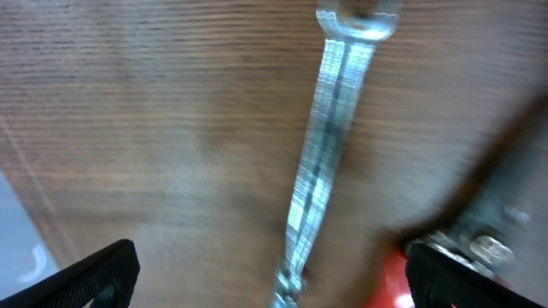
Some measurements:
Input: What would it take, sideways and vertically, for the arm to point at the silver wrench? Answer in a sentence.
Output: Pointing the fingers straight at the silver wrench calls for a shift of 2.8 cm right and 6.9 cm up.
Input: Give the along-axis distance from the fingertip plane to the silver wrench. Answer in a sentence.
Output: For the fingertips to be even with the silver wrench, the arm must advance 2.8 cm.
